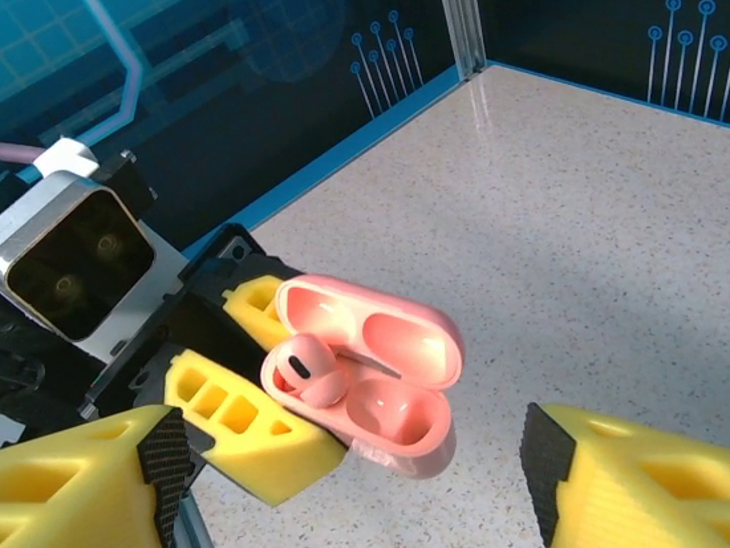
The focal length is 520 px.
gripper approach offset of the case at [397, 418] = 38 mm
left or right from the jaws to the case at [397, 418] = right
